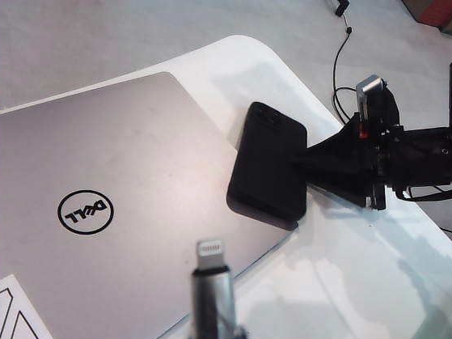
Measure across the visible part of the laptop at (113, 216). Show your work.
Physical span ≈ 22.3 cm
Edges: (28, 107), (187, 311)
Span in the image = sqrt((187 - 28)^2 + (311 - 107)^2) = 259 px
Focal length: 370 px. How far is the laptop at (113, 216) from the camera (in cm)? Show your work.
Depth = focal length * physical span / span in the image = 370 * 22.3 / 259 = 31.9 cm
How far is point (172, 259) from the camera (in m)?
0.302
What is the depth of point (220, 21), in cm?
173.7
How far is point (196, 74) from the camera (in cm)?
45.8
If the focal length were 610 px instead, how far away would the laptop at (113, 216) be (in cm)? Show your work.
Depth = focal length * physical span / span in the image = 610 * 22.3 / 259 = 52.5 cm
